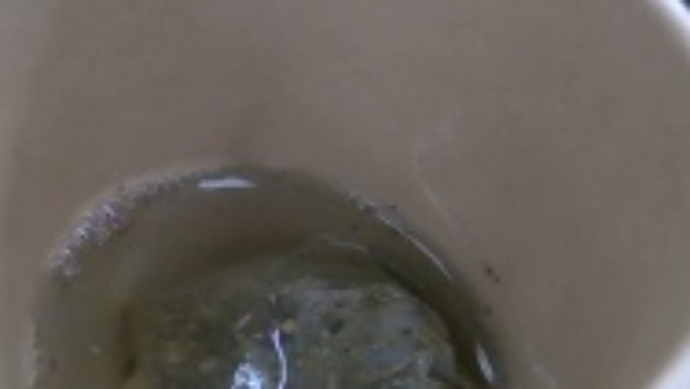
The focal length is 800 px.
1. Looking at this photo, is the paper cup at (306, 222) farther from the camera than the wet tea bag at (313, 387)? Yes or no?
Yes.
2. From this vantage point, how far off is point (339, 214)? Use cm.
About 11.8 cm.
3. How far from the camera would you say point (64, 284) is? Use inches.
About 3.9 in.
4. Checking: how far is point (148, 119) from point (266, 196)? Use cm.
About 2.1 cm.
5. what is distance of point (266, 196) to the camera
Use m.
About 0.118 m.
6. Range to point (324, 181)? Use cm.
About 12.0 cm.
